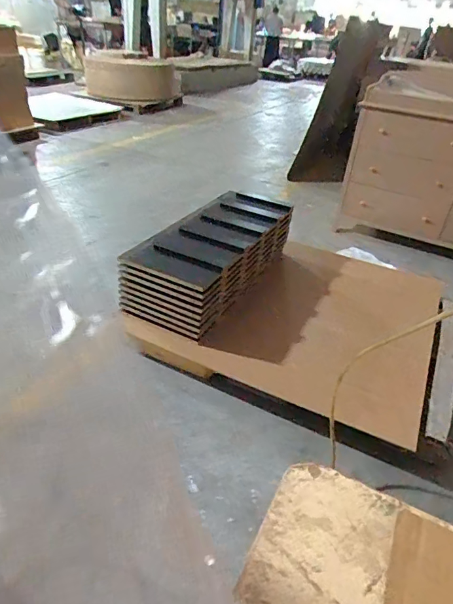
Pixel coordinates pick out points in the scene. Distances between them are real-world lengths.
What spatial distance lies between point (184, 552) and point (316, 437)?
0.564 meters

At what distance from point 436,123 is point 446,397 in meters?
1.703

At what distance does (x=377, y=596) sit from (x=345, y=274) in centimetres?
184.1

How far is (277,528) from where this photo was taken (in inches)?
12.78

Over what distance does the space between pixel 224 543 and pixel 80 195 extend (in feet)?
7.323

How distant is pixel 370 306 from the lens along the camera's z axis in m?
1.880

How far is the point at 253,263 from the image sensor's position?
5.941 ft

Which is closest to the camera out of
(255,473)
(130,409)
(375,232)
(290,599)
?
(290,599)

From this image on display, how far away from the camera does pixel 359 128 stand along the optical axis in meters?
2.418

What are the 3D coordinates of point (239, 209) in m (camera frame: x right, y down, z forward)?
(0.062, -0.445, 2.019)

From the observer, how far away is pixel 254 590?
0.947 ft

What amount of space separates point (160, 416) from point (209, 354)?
11.34 inches

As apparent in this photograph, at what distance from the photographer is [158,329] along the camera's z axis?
157.4 cm

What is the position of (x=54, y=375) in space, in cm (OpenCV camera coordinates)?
(-60.6, 26.0, 147.4)

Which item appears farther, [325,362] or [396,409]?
[325,362]

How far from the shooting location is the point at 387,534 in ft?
1.075

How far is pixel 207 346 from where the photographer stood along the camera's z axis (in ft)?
5.134

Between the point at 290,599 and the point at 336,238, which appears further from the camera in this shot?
the point at 336,238

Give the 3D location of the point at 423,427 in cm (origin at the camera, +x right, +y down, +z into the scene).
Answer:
(64.0, 40.8, 135.8)

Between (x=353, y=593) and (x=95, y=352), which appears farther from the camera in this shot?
(x=95, y=352)

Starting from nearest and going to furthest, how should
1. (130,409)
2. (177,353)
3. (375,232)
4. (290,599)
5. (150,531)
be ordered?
(290,599)
(150,531)
(130,409)
(177,353)
(375,232)

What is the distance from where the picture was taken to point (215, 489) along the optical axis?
4.032ft

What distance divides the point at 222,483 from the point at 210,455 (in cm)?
9.9
